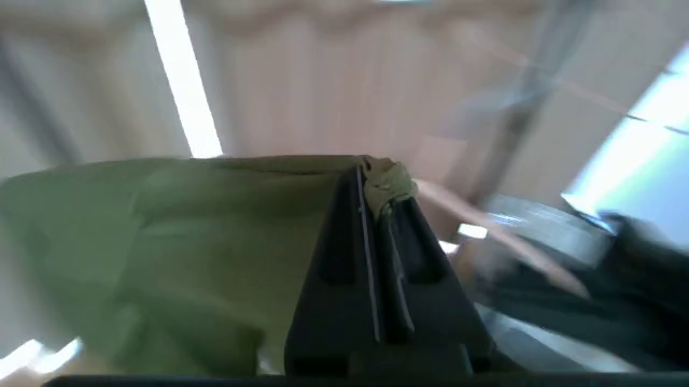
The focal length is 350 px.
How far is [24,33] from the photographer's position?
481 mm

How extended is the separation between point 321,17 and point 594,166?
1.305 m

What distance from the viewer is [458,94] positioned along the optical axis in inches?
33.22

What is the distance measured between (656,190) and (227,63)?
1.457 metres

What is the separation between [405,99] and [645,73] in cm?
81.3

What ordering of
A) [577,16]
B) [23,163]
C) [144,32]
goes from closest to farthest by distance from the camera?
[144,32], [23,163], [577,16]

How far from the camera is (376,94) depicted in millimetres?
728

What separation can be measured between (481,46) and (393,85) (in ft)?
0.696

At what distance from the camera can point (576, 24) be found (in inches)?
31.63

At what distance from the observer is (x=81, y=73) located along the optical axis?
1.848 ft

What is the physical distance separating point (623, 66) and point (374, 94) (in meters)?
0.787

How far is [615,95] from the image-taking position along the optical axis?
1.070 metres

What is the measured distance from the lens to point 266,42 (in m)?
0.592

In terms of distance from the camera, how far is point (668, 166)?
1.166 meters

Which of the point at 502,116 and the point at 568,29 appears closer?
the point at 568,29

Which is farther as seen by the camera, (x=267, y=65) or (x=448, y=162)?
(x=448, y=162)

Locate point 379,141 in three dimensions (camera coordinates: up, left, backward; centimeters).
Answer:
(11.7, -10.0, -84.2)

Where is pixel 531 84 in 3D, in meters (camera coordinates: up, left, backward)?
(0.276, -0.505, -0.907)

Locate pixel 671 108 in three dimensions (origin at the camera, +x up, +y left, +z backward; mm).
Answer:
(258, -1057, -1093)

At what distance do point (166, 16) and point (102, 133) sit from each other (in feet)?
0.915

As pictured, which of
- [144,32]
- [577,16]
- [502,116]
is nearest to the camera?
[144,32]

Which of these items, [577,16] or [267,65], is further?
[577,16]

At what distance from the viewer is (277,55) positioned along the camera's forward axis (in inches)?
23.81
